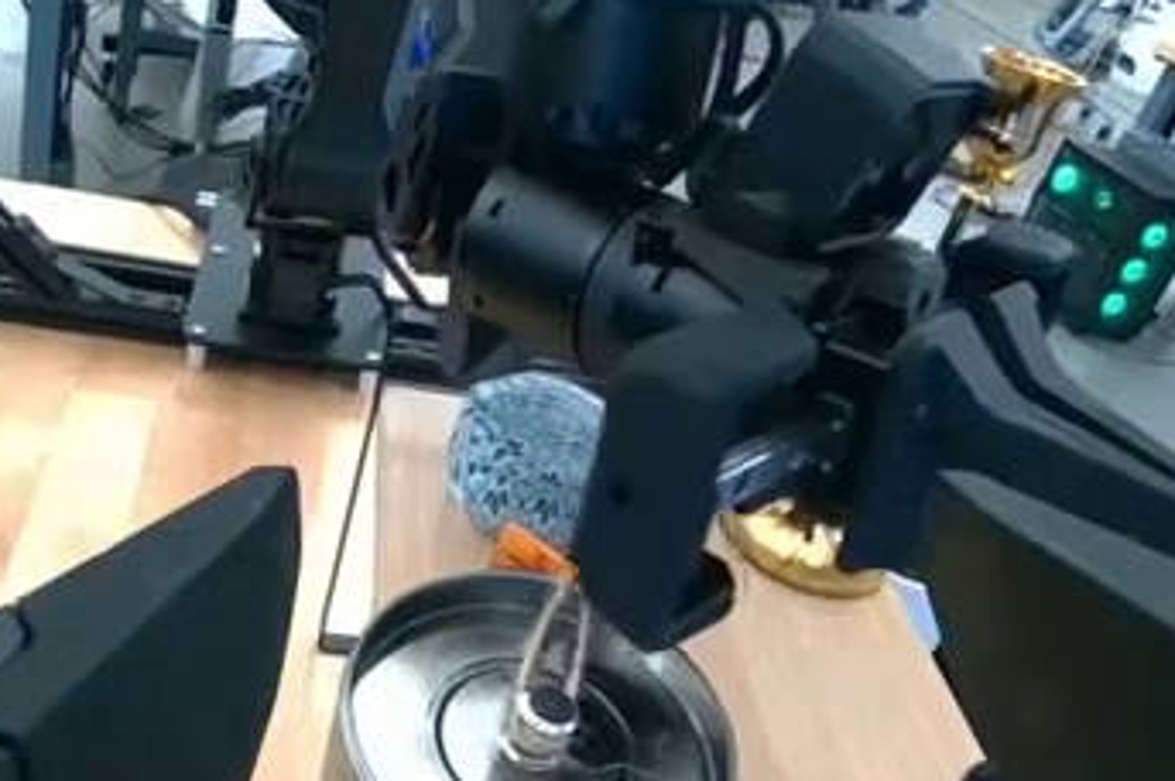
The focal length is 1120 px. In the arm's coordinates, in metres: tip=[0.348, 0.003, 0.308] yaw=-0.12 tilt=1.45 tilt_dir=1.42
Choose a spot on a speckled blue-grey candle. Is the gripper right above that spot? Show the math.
Speckled blue-grey candle: at (532, 443)
Where the gripper would land: below the picture
Gap right in the picture ≈ 0.027 m
Gap up in the picture ≈ 0.223 m
Picture right, in the arm's axes = (cos(yaw), sin(yaw)) = (cos(-0.12), sin(-0.12)) = (0.993, -0.120)
Picture up, in the arm's axes = (-sin(yaw), cos(yaw)) = (0.120, 0.993)
Move = gap right × picture right + gap up × picture up = 0.027 × (0.993, -0.120) + 0.223 × (0.120, 0.993) = (0.054, 0.218) m
Goal = tip + move = (0.348, 0.003) + (0.054, 0.218) = (0.402, 0.221) m
Length of the move = √(0.054² + 0.218²) = 0.225 m
Lined up (within 0.02 m)? 0.225 ≥ 0.02, so no
